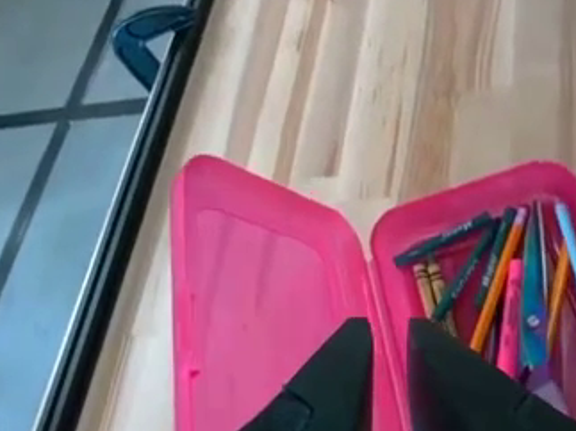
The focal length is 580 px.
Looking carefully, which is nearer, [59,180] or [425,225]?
[425,225]

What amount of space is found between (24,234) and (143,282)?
181.4 centimetres

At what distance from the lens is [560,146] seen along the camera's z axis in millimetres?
410

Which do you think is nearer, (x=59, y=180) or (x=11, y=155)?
(x=59, y=180)

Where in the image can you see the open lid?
[259,309]

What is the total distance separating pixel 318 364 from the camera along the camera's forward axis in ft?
0.269

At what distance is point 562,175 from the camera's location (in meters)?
0.386

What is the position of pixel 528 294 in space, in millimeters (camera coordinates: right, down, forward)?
(152, 50, 350)

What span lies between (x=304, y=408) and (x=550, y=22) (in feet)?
1.611

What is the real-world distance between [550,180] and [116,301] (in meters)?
0.368

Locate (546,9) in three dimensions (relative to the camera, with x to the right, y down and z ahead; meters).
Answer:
(0.219, -0.174, 0.477)

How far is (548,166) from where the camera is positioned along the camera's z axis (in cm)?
39.3

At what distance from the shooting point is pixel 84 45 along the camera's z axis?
2.624 m

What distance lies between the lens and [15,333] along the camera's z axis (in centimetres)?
190.4

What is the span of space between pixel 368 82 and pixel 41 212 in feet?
6.229

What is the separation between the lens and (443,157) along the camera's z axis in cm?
44.8

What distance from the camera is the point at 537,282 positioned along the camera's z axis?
353 mm

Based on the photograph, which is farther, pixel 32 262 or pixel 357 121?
pixel 32 262
